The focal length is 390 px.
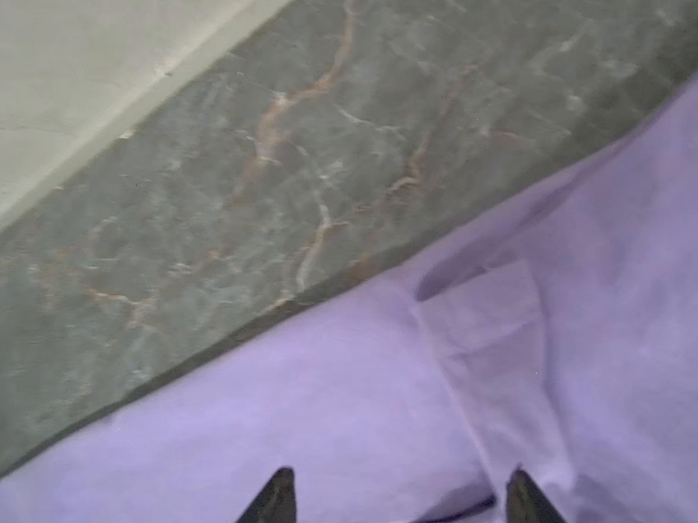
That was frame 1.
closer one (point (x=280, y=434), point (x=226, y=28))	Point (x=280, y=434)
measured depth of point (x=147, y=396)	23 cm
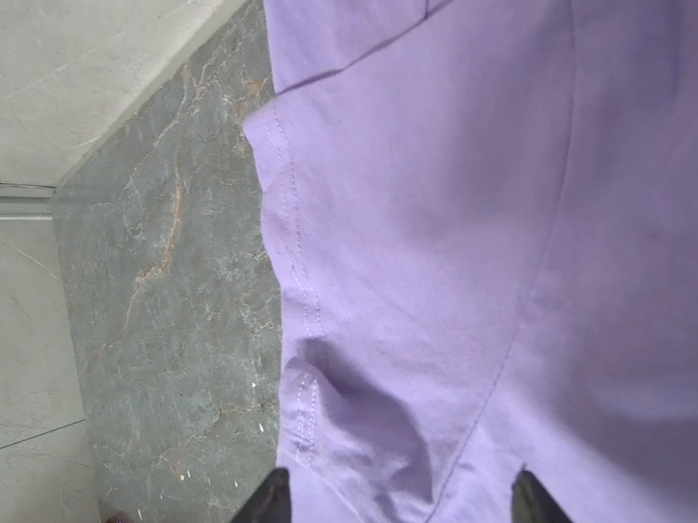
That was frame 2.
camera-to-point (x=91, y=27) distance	27 cm
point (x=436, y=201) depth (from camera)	13 cm
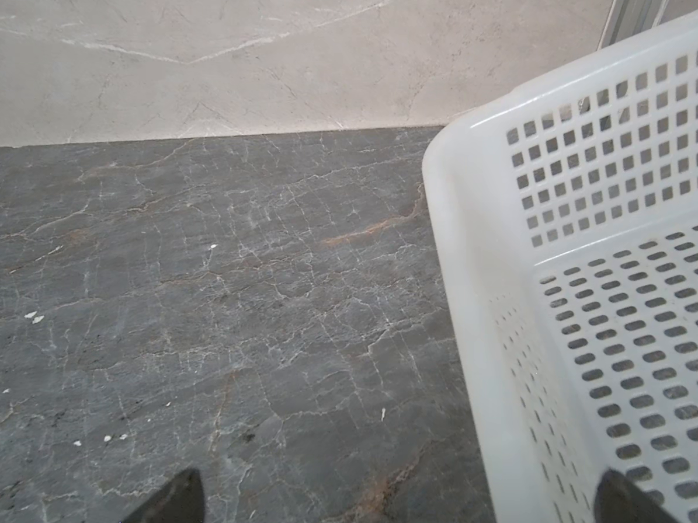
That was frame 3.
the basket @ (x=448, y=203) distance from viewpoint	18 cm
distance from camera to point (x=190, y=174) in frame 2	27 cm
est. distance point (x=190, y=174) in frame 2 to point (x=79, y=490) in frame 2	53 cm
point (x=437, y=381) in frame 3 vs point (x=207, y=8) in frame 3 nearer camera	Point (x=437, y=381) in frame 3
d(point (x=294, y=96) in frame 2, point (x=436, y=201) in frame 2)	8 cm
